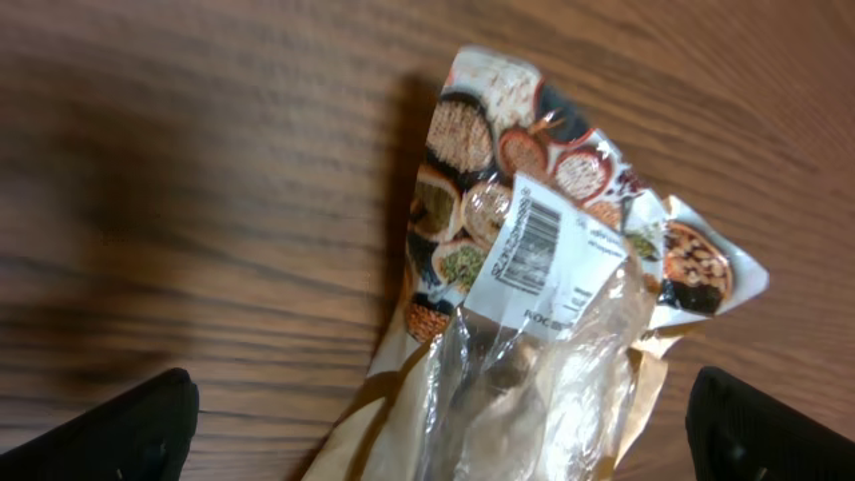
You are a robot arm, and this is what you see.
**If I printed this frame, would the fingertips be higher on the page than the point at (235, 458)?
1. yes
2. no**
1

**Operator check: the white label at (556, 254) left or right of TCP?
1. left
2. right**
2

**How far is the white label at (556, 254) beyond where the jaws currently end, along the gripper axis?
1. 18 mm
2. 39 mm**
2

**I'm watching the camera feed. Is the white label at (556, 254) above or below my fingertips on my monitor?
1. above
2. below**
1

